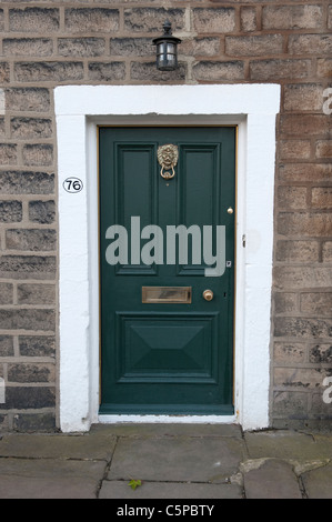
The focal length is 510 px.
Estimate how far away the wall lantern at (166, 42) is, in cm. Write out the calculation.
Edges: (166, 20), (174, 70)
Real size ~ 32.7 cm
Size in the image = sqrt((174 - 166)**2 + (70 - 20)**2) = 51 px
Depth = focal length * real size / size in the image = 510 * 32.7 / 51 = 327.0 cm
